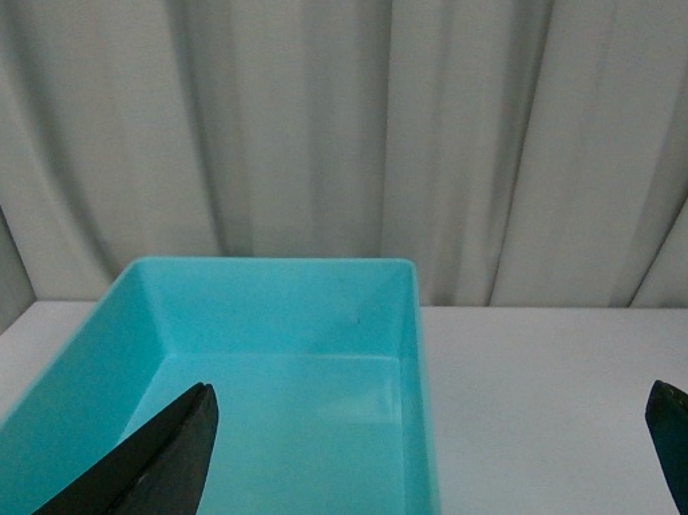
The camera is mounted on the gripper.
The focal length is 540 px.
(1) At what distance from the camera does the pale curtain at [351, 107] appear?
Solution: 460mm
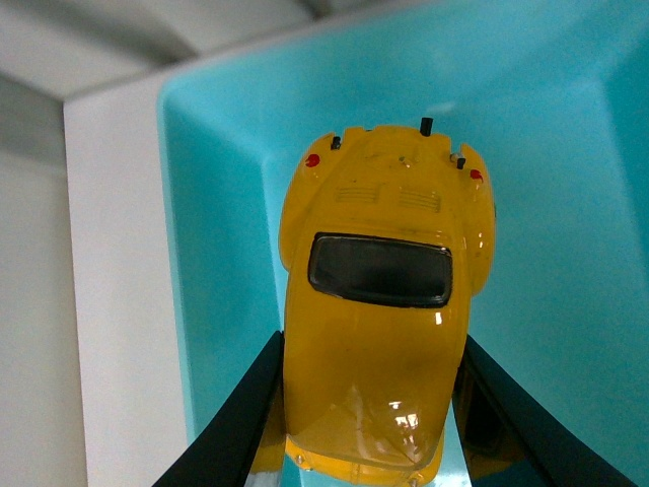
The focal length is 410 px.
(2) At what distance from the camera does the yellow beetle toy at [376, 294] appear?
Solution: 74mm
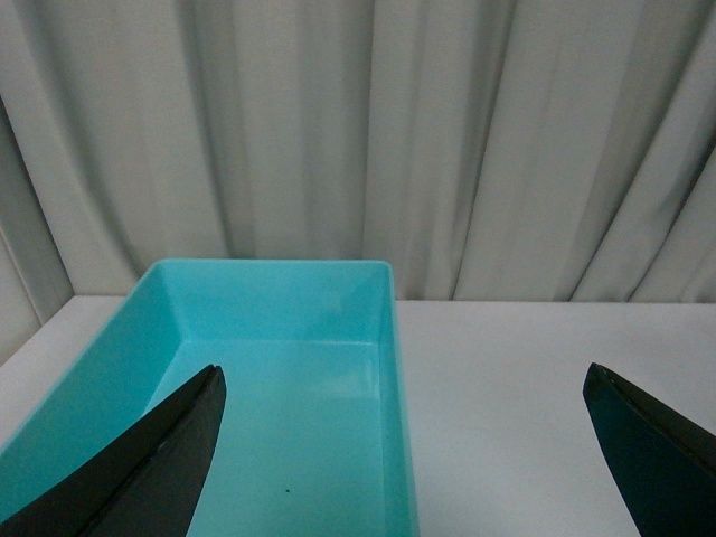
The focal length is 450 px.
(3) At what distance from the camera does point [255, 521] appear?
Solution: 325mm
